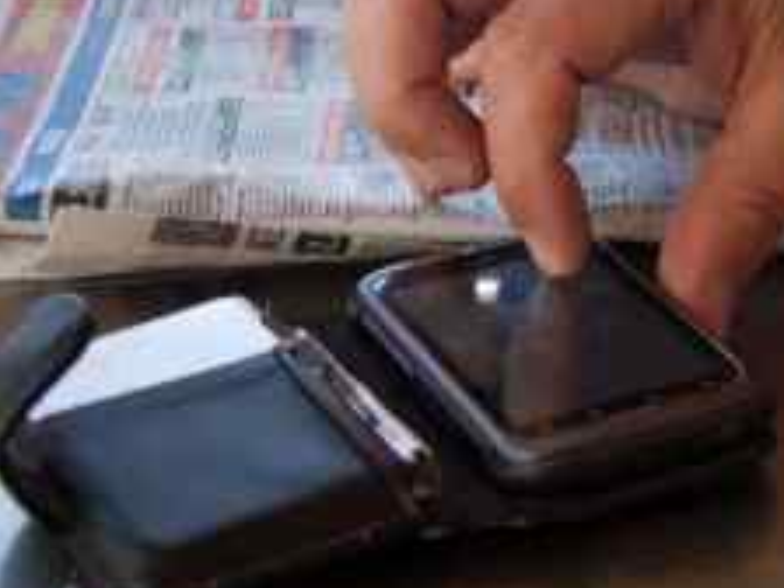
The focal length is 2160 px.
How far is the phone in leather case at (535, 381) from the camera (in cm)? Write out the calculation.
Opposite edges: (357, 286), (768, 428)
Actual size ≈ 12.9 cm
Size in pixels = √((768 - 357)² + (428 - 286)²) = 435 px
Depth = focal length · actual size / size in pixels = 2160 · 12.9 / 435 = 64.1 cm
